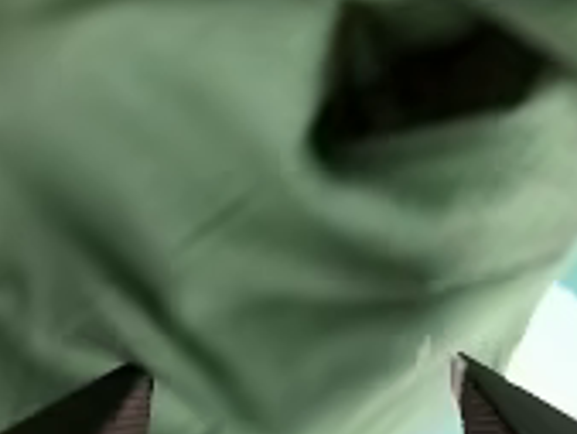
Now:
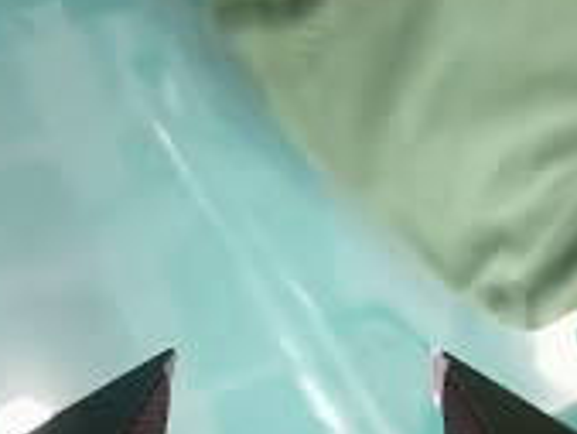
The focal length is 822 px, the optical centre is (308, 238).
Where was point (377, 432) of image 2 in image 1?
out of view
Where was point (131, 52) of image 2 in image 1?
out of view
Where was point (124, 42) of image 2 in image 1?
out of view
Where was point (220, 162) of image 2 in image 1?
out of view
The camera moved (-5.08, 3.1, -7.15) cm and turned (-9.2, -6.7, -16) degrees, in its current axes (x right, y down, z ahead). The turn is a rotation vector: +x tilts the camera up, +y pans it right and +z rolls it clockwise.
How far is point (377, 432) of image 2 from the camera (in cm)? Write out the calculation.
Same point in image 1: out of view, so can't triangulate
Estimated depth ≈ 38.6 cm
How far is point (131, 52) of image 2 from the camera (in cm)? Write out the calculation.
Same point in image 1: out of view, so can't triangulate
Estimated depth ≈ 24.6 cm
